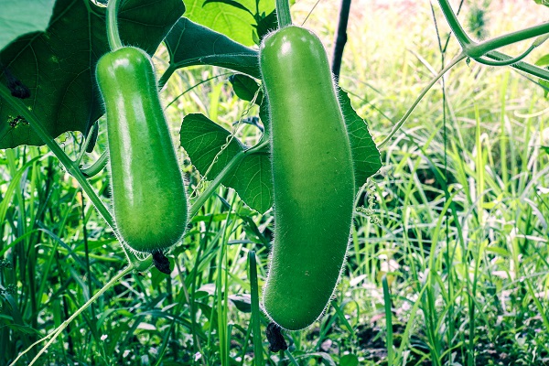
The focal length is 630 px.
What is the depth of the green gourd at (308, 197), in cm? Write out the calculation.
Opposite edges: (300, 26), (304, 329)
Actual size ≈ 33.7 cm
Size in pixels = √((304 − 300)² + (329 − 26)²) = 303 px
Distance from the camera = focal length × actual size ÷ size in pixels = 630 × 33.7 ÷ 303 = 70.1 cm
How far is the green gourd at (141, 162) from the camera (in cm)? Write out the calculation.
Opposite edges: (119, 47), (160, 250)
Actual size ≈ 21.3 cm
Size in pixels = √((160 − 119)² + (250 − 47)²) = 207 px
Distance from the camera = focal length × actual size ÷ size in pixels = 630 × 21.3 ÷ 207 = 64.8 cm
